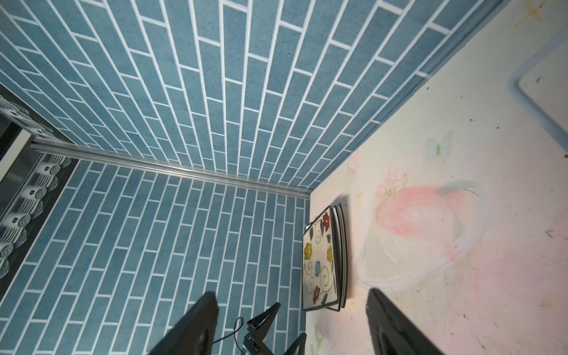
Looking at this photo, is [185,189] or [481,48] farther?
[185,189]

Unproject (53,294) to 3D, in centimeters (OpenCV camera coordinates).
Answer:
(-65.6, 28.0, 55.5)

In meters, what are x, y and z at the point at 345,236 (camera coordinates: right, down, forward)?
(0.132, 0.111, 0.468)

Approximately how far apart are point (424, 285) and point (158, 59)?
559mm

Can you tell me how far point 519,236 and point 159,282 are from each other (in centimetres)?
79.9

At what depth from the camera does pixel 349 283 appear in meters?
0.451

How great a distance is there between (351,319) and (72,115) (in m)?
0.842

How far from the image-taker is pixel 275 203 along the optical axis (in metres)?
0.817

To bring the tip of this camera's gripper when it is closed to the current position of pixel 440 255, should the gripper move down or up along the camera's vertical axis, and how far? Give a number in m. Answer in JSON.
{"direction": "down", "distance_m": 0.035}

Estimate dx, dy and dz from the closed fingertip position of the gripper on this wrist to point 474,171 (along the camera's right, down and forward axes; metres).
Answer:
(0.223, -0.067, 0.146)

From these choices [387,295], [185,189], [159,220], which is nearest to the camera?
[387,295]

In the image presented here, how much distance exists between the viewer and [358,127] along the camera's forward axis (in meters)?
0.486

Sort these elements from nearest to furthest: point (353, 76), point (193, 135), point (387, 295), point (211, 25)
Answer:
point (211, 25)
point (387, 295)
point (353, 76)
point (193, 135)

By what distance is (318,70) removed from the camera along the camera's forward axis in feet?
1.188

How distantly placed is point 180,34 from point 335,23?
248 millimetres

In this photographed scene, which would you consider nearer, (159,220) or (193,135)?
(193,135)

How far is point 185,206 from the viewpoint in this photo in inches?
28.50

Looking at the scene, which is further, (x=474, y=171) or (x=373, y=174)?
(x=373, y=174)

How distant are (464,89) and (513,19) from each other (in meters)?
0.073

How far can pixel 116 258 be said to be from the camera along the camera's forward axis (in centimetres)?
62.0

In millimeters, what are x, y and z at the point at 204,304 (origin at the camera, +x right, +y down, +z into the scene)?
(-35, 46, 83)

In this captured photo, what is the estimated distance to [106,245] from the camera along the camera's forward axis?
2.047 feet

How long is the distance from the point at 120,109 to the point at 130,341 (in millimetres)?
590

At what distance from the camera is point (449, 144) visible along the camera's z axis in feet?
0.906

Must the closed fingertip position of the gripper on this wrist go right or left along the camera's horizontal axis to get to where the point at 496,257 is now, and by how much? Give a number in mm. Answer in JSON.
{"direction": "right", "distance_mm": 216}

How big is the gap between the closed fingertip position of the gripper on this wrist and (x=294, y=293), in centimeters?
69.4

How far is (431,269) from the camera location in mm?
271
